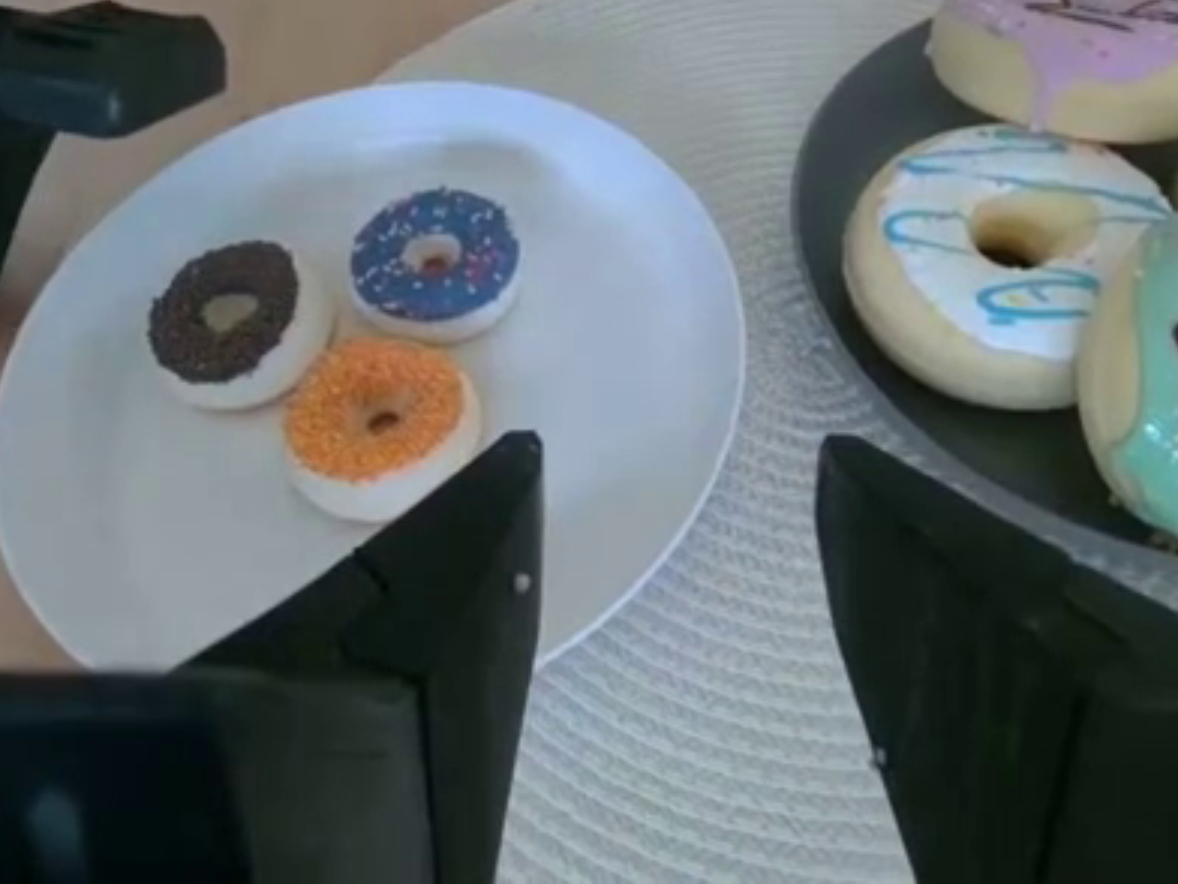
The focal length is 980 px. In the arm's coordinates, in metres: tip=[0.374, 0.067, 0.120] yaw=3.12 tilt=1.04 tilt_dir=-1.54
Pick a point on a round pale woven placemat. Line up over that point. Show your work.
Round pale woven placemat: pixel (695, 777)
Going straight down, the gripper lands at: (697, 782)
Gap right in the picture ≈ 0.000 m
Gap up in the picture ≈ 0.001 m
Picture right, in the arm's axes = (cos(yaw), sin(yaw)) = (cos(3.12), sin(3.12)) = (-1.000, 0.022)
Picture up, in the arm's axes = (-sin(yaw), cos(yaw)) = (-0.022, -1.000)
Move = gap right · picture right + gap up · picture up = 0.000 · (-1.000, 0.022) + 0.001 · (-0.022, -1.000) = (0.000, -0.001) m
Target = tip + move = (0.374, 0.067) + (0.000, -0.001) = (0.374, 0.066) m
Distance to move = √(0.000² + (-0.001)²) = 0.001 m
Lined up to begin with (within 0.02 m)? 0.001 < 0.02, so yes
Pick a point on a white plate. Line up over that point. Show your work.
White plate: pixel (160, 536)
Going straight down, the gripper lands at: (697, 782)
Gap right in the picture ≈ -0.124 m
Gap up in the picture ≈ 0.056 m
Picture right, in the arm's axes = (cos(yaw), sin(yaw)) = (cos(3.12), sin(3.12)) = (-1.000, 0.022)
Picture up, in the arm's axes = (-sin(yaw), cos(yaw)) = (-0.022, -1.000)
Move = gap right · picture right + gap up · picture up = -0.124 · (-1.000, 0.022) + 0.056 · (-0.022, -1.000) = (0.123, -0.059) m
Target = tip + move = (0.374, 0.067) + (0.123, -0.059) = (0.497, 0.008) m
Distance to move = √(0.123² + (-0.059)²) = 0.136 m
Lined up to begin with (within 0.02 m)? 0.136 ≥ 0.02, so no
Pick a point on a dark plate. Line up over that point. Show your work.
Dark plate: pixel (1023, 464)
Going straight down, the gripper lands at: (697, 782)
Gap right in the picture ≈ 0.079 m
Gap up in the picture ≈ 0.064 m
Picture right, in the arm's axes = (cos(yaw), sin(yaw)) = (cos(3.12), sin(3.12)) = (-1.000, 0.022)
Picture up, in the arm's axes = (-sin(yaw), cos(yaw)) = (-0.022, -1.000)
Move = gap right · picture right + gap up · picture up = 0.079 · (-1.000, 0.022) + 0.064 · (-0.022, -1.000) = (-0.080, -0.062) m
Target = tip + move = (0.374, 0.067) + (-0.080, -0.062) = (0.294, 0.005) m
Distance to move = √((-0.080)² + (-0.062)²) = 0.101 m
Lined up to begin with (within 0.02 m)? 0.101 ≥ 0.02, so no
